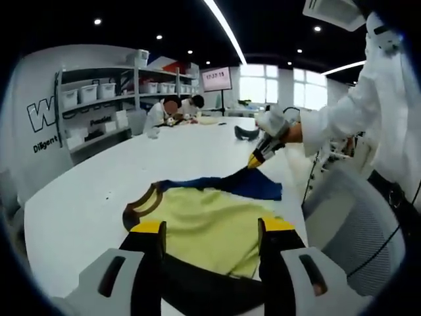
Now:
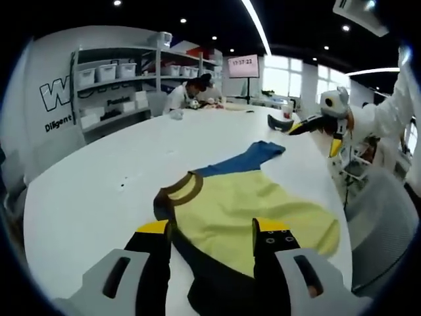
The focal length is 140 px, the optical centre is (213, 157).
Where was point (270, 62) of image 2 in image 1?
[245, 71]
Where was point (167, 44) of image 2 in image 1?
[144, 62]
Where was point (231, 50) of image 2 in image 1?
[207, 62]
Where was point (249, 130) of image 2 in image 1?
[217, 142]
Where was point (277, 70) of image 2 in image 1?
[253, 78]
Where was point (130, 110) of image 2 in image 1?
[112, 130]
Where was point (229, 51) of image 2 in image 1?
[205, 64]
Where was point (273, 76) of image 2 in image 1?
[250, 84]
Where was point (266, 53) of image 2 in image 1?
[241, 63]
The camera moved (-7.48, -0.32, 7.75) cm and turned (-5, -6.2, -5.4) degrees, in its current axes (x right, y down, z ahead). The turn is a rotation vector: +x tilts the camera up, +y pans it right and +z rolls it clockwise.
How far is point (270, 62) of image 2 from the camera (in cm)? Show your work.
Match in image 1: (245, 71)
Lens distortion: too large to triangulate
Depth by eye ≈ 406.5 cm
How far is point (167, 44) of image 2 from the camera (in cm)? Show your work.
Match in image 1: (144, 62)
Lens distortion: too large to triangulate
Depth by eye ≈ 194.5 cm
